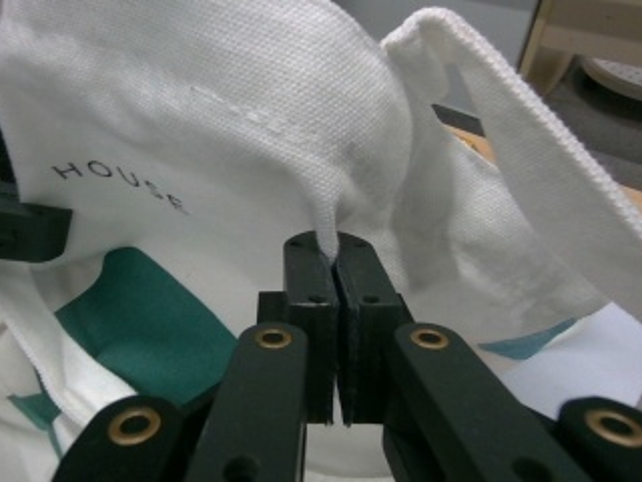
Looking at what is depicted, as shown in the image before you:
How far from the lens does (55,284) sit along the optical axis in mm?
196

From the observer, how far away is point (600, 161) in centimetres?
140.8

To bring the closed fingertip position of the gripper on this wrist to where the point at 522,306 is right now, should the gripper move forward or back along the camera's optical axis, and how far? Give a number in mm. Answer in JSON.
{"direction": "forward", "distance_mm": 21}

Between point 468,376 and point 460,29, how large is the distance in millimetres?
63

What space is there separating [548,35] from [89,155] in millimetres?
1398

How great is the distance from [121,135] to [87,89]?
1.6cm

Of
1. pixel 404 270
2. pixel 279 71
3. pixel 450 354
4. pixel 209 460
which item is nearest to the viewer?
pixel 209 460

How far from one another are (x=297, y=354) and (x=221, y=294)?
0.357 ft

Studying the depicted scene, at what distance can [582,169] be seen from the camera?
0.282 ft

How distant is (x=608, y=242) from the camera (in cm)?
9.1

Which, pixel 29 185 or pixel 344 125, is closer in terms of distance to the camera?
pixel 344 125

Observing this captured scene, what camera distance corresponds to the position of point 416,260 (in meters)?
0.138

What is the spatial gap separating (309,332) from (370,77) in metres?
0.053

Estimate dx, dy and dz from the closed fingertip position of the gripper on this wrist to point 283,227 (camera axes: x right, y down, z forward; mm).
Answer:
(-10, -10, 4)

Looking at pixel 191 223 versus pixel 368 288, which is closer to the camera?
pixel 368 288

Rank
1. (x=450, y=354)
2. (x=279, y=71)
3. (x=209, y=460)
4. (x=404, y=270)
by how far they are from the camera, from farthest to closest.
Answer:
(x=404, y=270) → (x=279, y=71) → (x=450, y=354) → (x=209, y=460)

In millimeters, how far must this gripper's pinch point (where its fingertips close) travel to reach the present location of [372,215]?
21

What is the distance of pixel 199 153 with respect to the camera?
0.107 meters

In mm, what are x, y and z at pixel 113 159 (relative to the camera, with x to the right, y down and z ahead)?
(-70, -27, 141)

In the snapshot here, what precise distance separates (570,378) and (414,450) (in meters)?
0.237

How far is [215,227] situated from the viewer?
14.3 centimetres

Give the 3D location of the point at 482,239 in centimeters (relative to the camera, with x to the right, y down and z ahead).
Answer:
(4.4, 0.0, 12.3)

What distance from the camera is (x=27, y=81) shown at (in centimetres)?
11.3

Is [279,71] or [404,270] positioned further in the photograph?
[404,270]

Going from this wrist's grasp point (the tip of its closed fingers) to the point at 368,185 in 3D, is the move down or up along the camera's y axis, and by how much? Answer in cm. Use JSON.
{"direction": "up", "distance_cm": 2.0}

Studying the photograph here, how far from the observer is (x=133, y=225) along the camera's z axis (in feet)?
0.545

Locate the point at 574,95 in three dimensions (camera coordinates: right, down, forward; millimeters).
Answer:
(932, -538, 1679)
